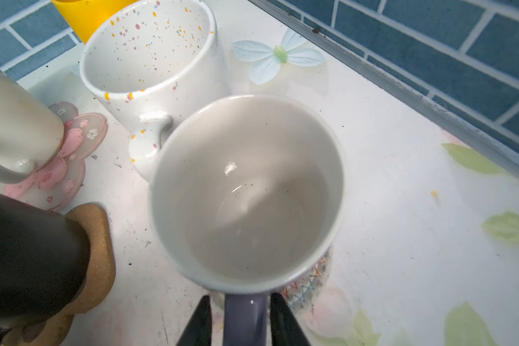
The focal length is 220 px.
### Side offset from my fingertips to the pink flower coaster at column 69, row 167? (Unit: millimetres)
left 187 mm

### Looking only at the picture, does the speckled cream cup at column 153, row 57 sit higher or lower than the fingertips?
higher

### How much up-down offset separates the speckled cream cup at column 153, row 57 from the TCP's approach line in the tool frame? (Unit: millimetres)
up 93 mm

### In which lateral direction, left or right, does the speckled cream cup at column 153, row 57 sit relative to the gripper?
left

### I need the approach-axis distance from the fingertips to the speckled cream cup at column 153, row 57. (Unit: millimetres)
approx. 143 mm

